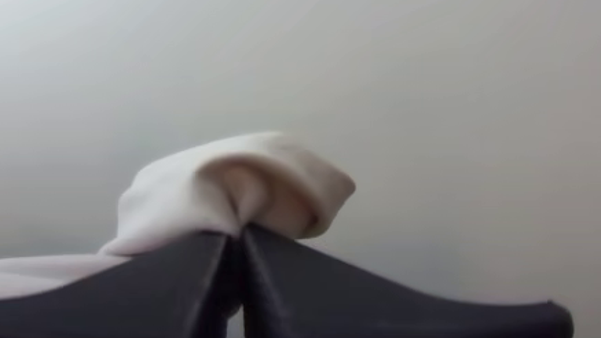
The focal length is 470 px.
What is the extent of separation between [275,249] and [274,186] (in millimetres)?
33

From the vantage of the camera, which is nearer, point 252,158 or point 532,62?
point 252,158

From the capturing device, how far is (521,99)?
69.0 centimetres

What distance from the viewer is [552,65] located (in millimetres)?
664

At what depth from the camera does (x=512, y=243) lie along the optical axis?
2.519ft

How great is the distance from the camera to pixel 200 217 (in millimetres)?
103

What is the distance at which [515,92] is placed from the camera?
2.255 ft

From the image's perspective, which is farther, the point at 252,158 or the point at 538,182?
the point at 538,182

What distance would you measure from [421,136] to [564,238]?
33.9 centimetres

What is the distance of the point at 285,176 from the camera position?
0.111 meters

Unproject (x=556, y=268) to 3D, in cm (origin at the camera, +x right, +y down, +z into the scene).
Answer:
(47.6, 19.4, 77.2)

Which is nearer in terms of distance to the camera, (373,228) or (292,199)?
(292,199)

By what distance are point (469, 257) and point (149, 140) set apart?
23.66 inches

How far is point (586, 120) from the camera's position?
68.2cm

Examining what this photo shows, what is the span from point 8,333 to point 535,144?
0.791m

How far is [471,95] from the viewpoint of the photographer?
70.0 cm

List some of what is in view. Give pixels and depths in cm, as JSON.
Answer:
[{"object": "shirt", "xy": [183, 198], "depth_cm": 10.5}]

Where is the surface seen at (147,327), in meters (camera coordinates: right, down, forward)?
(-0.015, 0.017, 0.046)
